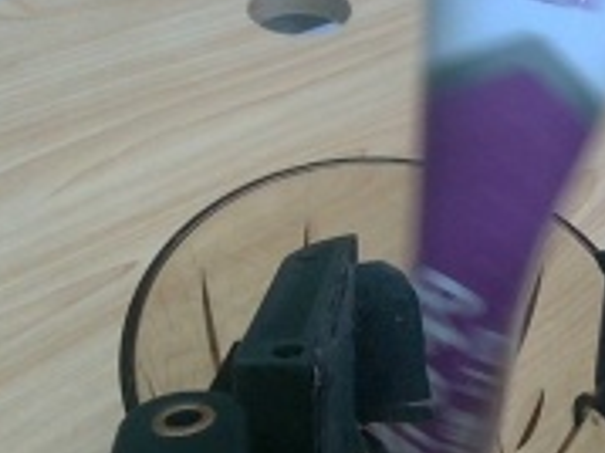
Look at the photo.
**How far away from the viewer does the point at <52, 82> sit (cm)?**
Approx. 32.5 centimeters.

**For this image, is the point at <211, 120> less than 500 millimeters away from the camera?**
Yes.

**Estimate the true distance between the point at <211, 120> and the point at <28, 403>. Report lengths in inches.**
Approx. 5.4 inches.

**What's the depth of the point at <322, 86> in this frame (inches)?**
Approx. 12.7 inches.

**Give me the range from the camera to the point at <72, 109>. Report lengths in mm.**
Approx. 312 millimeters.

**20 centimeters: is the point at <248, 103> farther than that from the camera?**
Yes.

